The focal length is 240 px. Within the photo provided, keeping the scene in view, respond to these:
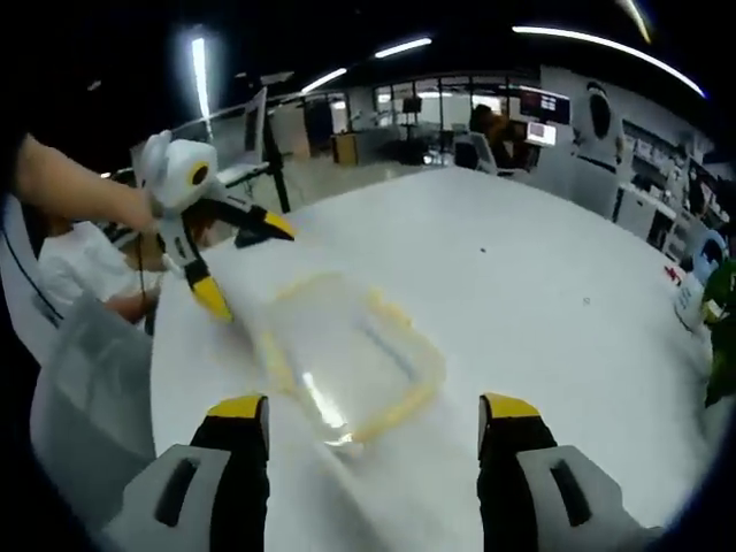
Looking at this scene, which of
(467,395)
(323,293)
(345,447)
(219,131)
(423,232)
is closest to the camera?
(345,447)

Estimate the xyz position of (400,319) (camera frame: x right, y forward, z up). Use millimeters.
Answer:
(37, 306, -45)

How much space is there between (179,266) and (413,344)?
0.264 metres

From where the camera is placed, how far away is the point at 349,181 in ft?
11.728

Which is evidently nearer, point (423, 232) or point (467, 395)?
point (467, 395)

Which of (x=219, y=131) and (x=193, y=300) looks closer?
(x=193, y=300)

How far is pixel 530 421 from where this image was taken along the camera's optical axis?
70 millimetres

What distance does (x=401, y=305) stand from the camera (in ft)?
1.066

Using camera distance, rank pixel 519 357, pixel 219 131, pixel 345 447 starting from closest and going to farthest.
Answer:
pixel 345 447 < pixel 519 357 < pixel 219 131

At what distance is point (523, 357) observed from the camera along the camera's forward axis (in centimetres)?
23.5

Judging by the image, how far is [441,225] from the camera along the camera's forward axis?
0.505 meters

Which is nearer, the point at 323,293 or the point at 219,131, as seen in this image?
the point at 323,293

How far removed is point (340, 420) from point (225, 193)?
0.935 ft

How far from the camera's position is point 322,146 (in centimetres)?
468.6

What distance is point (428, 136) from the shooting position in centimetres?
409.4

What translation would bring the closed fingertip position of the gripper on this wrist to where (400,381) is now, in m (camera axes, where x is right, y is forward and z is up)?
(0.018, 0.109, -0.046)

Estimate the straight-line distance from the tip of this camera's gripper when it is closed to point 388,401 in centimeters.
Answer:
11.1

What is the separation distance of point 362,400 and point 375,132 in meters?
5.105

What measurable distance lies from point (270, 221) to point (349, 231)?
254mm

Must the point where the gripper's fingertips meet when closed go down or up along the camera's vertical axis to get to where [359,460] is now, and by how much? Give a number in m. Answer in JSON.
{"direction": "down", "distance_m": 0.101}

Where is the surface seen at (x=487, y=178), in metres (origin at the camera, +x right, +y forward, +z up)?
(0.462, 0.836, 0.421)

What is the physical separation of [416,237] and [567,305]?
1.009ft

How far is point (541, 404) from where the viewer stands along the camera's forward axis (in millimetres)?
185

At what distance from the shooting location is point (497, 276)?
353 mm

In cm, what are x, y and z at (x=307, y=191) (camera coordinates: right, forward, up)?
(-95.9, 336.2, 137.2)

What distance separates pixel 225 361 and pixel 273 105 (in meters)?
5.707

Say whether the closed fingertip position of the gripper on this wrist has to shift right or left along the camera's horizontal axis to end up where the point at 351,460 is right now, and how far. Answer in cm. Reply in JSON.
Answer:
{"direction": "left", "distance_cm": 3.0}
